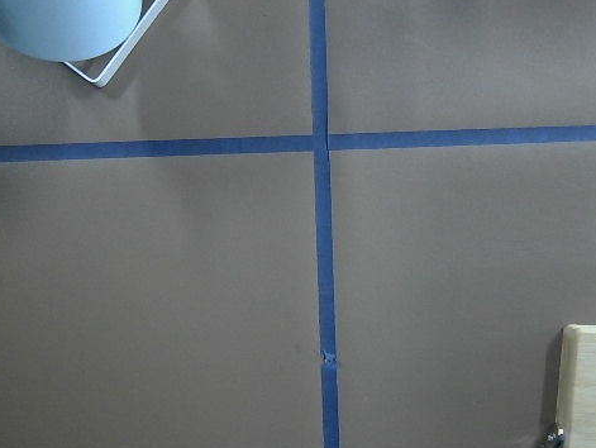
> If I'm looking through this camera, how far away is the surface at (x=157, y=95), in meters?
0.358m.
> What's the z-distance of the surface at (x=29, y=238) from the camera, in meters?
0.354m.
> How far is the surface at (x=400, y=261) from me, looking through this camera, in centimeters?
36.7cm.
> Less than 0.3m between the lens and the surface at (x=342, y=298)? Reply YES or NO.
NO.
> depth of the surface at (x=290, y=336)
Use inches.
14.3in.
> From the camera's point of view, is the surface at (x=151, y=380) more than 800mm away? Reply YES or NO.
NO.
